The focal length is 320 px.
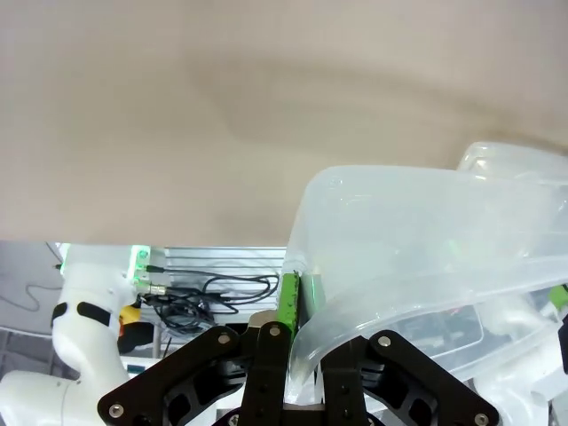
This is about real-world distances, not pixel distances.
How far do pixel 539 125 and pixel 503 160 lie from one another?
0.282 feet

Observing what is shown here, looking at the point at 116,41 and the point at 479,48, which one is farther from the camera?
the point at 479,48

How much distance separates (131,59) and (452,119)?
32.4cm

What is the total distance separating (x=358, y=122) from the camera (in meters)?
0.302

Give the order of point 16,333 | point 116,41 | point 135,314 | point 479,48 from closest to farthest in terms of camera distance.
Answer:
point 116,41, point 479,48, point 135,314, point 16,333

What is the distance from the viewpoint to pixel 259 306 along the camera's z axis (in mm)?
785

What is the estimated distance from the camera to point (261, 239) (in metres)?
0.404

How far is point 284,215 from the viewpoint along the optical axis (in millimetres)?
381

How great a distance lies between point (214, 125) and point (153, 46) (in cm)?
9.3

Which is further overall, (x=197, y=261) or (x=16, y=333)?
(x=16, y=333)

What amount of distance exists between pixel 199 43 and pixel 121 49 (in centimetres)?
6.8

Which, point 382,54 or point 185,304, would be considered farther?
point 185,304

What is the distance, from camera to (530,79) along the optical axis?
0.897 ft

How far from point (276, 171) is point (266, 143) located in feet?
0.122

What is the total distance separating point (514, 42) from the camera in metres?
0.241

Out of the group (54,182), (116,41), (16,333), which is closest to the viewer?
(116,41)

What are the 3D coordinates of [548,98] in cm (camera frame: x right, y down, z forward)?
(34.2, -15.3, 29.2)

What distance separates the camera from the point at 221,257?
2.086ft

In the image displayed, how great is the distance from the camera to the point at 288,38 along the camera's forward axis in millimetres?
237

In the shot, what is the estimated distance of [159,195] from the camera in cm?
33.5

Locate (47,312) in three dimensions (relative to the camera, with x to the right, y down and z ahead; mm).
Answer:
(-1942, 782, 2057)

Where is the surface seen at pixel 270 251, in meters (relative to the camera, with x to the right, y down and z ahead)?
(-0.028, 0.069, 0.649)

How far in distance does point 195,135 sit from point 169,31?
0.336 feet
